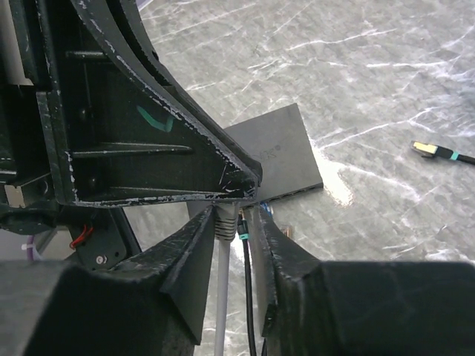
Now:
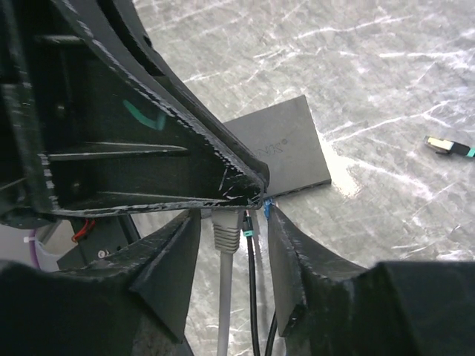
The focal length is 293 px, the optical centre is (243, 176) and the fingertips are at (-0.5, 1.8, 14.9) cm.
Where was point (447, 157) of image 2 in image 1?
[433, 161]
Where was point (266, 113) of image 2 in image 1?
[260, 121]
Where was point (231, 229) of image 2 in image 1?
[229, 220]
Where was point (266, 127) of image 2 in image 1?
[260, 134]
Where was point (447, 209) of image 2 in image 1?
[434, 210]
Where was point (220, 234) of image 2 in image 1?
[219, 226]
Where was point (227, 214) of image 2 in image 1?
[226, 206]
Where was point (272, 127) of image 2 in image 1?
[266, 134]
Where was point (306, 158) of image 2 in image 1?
[298, 163]
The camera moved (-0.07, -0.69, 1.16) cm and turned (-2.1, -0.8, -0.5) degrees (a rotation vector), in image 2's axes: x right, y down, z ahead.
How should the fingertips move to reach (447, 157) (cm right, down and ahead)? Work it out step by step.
Same point in image 1: (433, 161)
Lens distortion: small
Without the rotation = (433, 161) rotated by (2.1, 0.8, 0.5) degrees = (440, 152)
Parallax in x = 440 - 447 = -7 px, too small to triangulate
Depth by eye ≈ 29.4 cm
Right of the camera ≈ 20.8 cm
Down from the camera ≈ -1.9 cm
From the fingertips = (right, down, depth) - fingertips = (20.8, -1.9, 29.4) - (-0.5, 1.8, 14.9) = (21.3, -3.7, 14.5) cm
Between the fingers? no
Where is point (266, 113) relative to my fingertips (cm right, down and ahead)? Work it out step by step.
Same point in image 1: (260, 121)
Lens distortion: small
Without the rotation = (260, 121) rotated by (2.1, 0.8, 0.5) degrees = (265, 110)
Parallax in y = 110 - 113 = -3 px, too small to triangulate
Depth by eye ≈ 33.1 cm
Right of the camera = (x - centre x) × depth / focal length = (266 - 243) × 33.1 / 293 = 2.6 cm
Down from the camera = (y - centre y) × depth / focal length = (113 - 176) × 33.1 / 293 = -7.1 cm
From the fingertips = (right, down, depth) - fingertips = (2.6, -7.1, 33.1) - (-0.5, 1.8, 14.9) = (3.1, -8.9, 18.2) cm
Between the fingers? no
